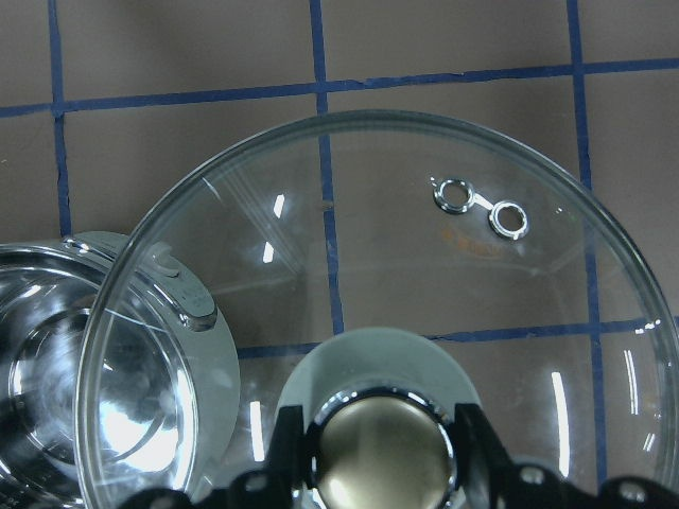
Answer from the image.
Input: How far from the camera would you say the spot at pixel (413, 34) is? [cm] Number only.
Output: 45.0
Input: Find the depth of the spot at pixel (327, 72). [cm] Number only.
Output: 45.1
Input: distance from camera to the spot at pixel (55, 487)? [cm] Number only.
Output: 39.6
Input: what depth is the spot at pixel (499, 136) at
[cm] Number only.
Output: 19.8
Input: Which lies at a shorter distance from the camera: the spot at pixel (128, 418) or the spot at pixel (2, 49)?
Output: spot at pixel (128, 418)
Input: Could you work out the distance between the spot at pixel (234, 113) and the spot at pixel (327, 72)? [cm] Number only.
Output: 9.2
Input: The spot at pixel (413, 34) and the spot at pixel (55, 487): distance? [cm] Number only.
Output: 49.2
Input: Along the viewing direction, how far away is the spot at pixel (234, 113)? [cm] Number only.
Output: 45.2
